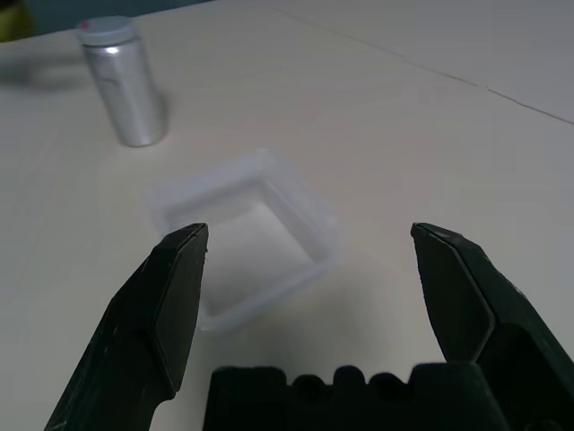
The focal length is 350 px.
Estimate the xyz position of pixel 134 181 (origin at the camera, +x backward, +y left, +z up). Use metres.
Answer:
(-0.331, 0.137, 0.032)

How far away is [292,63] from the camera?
0.524 metres

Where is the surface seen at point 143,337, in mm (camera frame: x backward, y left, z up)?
(-76, 30, -26)

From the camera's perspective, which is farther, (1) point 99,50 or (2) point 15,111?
(2) point 15,111

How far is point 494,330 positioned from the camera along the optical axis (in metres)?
0.075

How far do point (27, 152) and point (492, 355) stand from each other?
456 millimetres

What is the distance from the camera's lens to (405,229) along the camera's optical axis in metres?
0.265

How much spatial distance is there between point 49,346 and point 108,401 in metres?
0.185

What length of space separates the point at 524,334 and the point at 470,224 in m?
0.215

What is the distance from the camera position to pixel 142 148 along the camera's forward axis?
0.374 m

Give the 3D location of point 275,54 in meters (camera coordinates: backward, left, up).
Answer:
(-0.555, 0.008, 0.254)

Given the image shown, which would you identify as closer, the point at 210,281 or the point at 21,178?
the point at 210,281

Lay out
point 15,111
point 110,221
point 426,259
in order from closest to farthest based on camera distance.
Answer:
1. point 426,259
2. point 110,221
3. point 15,111

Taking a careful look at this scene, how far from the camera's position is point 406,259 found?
0.803 feet

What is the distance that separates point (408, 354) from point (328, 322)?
0.155 feet

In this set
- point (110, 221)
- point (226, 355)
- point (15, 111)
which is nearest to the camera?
point (226, 355)

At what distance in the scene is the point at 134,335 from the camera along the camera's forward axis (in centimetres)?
7.5

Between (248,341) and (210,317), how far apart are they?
0.030 meters

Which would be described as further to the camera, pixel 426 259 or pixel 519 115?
pixel 519 115

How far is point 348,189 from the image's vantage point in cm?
30.3

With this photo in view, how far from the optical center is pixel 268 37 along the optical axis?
2.040ft

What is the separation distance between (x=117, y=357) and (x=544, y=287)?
25.1cm

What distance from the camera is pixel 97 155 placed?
0.370m
